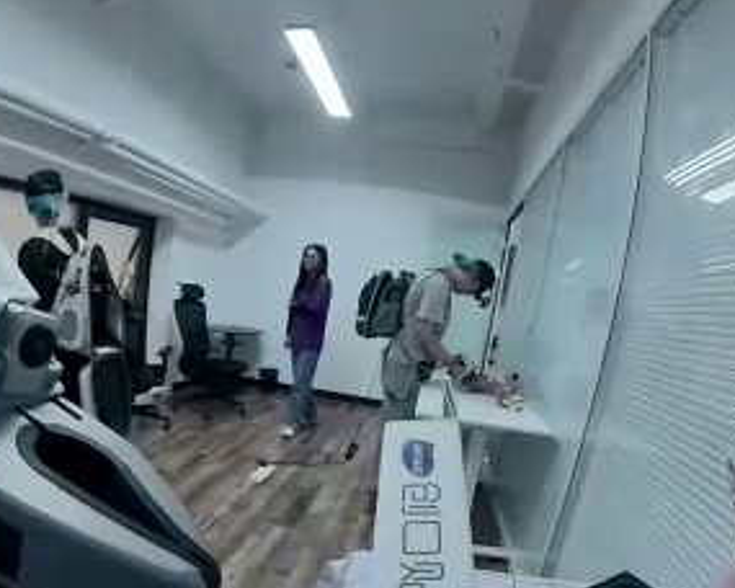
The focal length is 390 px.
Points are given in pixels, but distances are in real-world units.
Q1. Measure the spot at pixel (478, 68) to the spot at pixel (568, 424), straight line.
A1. About 316 cm

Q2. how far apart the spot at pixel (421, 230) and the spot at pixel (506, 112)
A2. About 150 cm

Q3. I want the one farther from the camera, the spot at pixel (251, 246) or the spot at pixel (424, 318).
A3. The spot at pixel (251, 246)

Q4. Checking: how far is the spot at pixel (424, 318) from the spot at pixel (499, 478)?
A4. About 116 cm

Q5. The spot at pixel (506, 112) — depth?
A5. About 390 cm

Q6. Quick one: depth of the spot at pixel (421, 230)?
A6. About 431 cm

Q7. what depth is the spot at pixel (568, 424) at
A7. About 132 cm

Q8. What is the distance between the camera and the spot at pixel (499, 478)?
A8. About 219 cm

